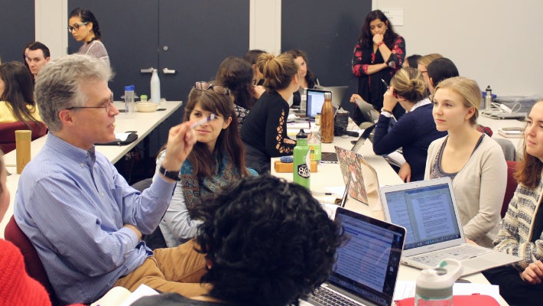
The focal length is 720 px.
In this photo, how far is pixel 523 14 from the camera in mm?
8297

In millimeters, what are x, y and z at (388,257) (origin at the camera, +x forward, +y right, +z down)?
(1984, 325, 289)

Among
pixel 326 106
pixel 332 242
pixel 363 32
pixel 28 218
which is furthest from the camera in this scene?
pixel 363 32

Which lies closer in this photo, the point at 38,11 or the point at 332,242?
the point at 332,242

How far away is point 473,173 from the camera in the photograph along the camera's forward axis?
3248 mm

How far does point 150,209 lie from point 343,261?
77cm

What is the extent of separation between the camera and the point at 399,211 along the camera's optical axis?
2.53 meters

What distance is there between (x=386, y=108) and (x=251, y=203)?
10.9 feet

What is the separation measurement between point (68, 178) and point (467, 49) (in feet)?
22.6

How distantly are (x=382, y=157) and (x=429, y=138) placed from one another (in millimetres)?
432

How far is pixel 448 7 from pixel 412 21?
1.45ft

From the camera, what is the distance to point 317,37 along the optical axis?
27.7ft

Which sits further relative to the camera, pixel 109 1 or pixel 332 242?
pixel 109 1

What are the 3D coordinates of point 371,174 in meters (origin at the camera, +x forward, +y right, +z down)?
(3.05, 0.42, 0.09)

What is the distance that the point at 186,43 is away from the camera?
8422 mm

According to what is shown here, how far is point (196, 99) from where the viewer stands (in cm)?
338

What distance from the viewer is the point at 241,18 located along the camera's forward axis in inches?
332

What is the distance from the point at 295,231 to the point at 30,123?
399 centimetres

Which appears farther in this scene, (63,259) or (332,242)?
(63,259)

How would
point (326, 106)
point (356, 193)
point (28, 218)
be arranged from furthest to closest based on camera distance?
point (326, 106) > point (356, 193) > point (28, 218)

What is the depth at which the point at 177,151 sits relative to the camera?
7.95 feet

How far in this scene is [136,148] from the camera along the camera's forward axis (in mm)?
6774

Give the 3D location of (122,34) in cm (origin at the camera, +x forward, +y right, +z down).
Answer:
(838, -171, -136)
